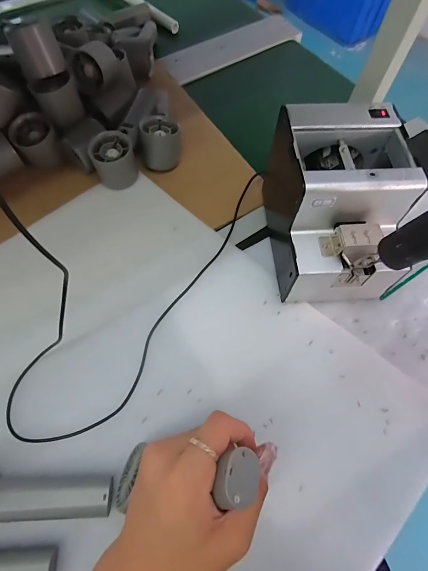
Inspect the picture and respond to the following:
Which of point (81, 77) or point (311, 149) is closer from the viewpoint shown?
point (311, 149)

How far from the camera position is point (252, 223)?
0.469 metres

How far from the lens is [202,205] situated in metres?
0.490

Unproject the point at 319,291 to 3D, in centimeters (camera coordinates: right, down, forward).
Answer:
(12.8, 0.8, 41.1)

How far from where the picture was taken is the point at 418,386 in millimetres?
363

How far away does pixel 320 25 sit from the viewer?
2.167 m

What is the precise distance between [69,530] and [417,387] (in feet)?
1.226

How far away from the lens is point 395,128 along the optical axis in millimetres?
365

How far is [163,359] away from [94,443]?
0.345 ft

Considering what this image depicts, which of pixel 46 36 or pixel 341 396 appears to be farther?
pixel 46 36

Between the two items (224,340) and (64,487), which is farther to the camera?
(224,340)

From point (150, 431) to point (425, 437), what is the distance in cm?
27.6

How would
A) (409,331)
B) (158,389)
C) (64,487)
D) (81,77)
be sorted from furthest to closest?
(81,77) > (409,331) > (158,389) > (64,487)

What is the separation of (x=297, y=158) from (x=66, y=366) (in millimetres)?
328

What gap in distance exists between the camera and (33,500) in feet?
0.958

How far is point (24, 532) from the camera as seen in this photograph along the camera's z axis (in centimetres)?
31.2

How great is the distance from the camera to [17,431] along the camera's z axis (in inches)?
13.25

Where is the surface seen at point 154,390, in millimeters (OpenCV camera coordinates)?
(-64, 113, 362)

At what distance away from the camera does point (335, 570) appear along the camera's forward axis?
307 mm

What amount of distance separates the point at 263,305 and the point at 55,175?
1.192 ft

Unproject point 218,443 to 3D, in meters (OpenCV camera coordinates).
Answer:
(0.003, 0.102, 0.216)

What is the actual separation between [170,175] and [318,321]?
11.73 inches

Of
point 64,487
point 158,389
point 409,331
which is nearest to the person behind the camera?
point 64,487
